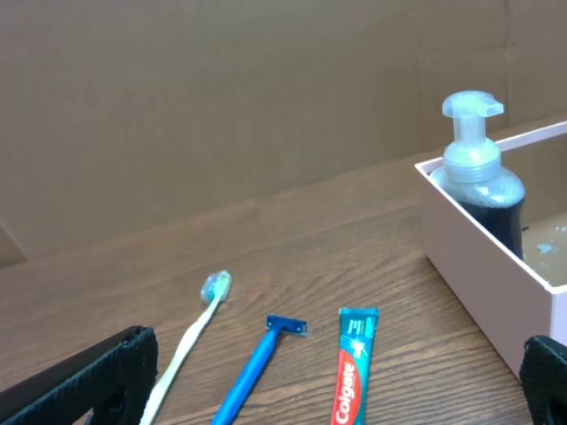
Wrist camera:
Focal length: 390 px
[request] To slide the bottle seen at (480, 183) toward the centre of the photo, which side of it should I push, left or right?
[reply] Right.
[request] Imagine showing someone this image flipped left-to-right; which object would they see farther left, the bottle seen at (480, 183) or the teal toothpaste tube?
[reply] The bottle.
